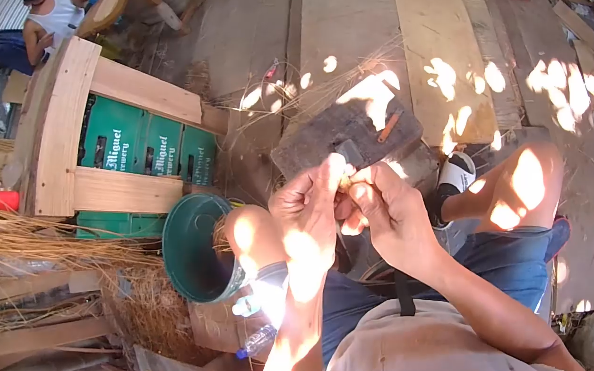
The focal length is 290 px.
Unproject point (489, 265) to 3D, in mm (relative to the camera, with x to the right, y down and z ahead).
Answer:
(303, 125, 374)

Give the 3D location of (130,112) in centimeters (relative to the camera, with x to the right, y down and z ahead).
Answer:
(-55.8, -24.8, 82.4)

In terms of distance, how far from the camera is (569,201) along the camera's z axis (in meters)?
0.640

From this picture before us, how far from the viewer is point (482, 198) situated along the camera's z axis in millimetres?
502

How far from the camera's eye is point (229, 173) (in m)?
1.128

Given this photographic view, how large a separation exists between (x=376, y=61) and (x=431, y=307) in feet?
2.746

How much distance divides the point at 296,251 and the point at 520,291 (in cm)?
38.5

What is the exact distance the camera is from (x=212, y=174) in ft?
3.970

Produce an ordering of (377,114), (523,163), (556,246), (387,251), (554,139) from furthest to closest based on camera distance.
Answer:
(554,139) > (556,246) > (377,114) > (523,163) > (387,251)

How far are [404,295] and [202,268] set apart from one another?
69.6 cm

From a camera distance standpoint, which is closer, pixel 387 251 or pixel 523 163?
pixel 387 251

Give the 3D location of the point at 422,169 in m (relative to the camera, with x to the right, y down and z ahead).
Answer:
(0.264, -0.038, 0.577)

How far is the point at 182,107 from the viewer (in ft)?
3.131

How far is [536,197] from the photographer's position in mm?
338

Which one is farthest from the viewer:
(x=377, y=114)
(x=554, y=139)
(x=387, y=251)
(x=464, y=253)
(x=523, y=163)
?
(x=554, y=139)

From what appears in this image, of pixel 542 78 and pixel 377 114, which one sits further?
pixel 542 78

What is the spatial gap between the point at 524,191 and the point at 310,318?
14.79 inches

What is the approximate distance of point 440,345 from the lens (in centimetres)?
27.6

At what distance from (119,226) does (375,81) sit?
0.820 metres

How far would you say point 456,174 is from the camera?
0.764 metres

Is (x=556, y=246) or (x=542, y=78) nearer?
(x=556, y=246)

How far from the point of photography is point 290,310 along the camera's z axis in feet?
0.922

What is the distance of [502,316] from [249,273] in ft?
1.346
